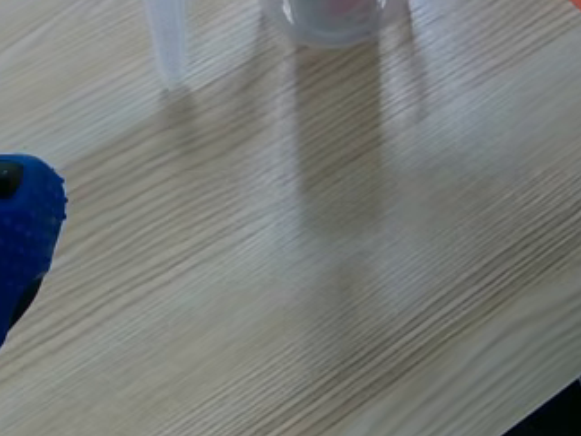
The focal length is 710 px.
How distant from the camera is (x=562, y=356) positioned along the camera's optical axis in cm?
27.3

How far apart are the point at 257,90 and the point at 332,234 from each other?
83 millimetres

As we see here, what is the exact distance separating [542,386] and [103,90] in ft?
0.787

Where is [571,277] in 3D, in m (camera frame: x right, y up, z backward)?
(0.112, -0.023, -0.284)

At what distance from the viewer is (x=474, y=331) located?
0.281 meters

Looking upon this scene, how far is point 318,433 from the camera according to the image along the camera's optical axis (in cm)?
27.3

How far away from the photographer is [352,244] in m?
0.300

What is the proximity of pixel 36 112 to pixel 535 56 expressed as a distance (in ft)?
0.800

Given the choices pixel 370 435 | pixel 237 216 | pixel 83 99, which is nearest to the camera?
pixel 370 435

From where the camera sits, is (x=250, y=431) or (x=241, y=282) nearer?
(x=250, y=431)

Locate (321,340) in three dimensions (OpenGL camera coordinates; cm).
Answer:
(1.2, -4.8, -28.7)

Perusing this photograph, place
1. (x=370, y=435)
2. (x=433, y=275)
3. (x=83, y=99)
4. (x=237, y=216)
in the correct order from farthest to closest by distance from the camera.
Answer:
(x=83, y=99)
(x=237, y=216)
(x=433, y=275)
(x=370, y=435)

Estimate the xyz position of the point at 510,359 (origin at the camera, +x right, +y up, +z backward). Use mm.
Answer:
(84, -54, -275)

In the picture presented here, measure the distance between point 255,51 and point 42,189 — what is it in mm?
254

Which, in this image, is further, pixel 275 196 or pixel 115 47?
pixel 115 47

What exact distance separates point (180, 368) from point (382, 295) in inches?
3.41

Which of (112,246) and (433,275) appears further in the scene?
(112,246)

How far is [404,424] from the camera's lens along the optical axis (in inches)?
10.65

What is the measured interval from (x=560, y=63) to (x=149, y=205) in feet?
0.657

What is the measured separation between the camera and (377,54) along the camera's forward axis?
1.105ft

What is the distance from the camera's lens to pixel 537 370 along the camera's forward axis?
0.272m

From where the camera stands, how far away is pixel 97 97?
1.137 feet

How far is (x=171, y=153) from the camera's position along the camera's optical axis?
0.329 metres
